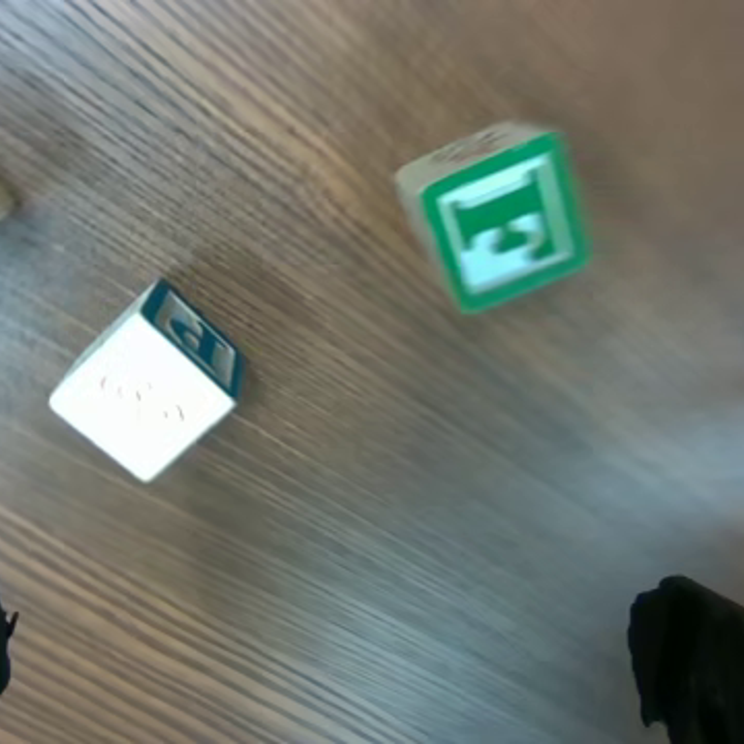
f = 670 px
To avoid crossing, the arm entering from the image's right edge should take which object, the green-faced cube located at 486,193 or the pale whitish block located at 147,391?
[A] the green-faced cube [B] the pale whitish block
[A]

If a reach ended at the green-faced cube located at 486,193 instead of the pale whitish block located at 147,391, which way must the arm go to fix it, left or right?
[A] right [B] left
[B]

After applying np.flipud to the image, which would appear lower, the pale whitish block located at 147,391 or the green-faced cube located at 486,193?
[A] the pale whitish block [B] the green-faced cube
[B]

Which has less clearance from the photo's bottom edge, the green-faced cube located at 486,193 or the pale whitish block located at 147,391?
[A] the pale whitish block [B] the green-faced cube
[A]

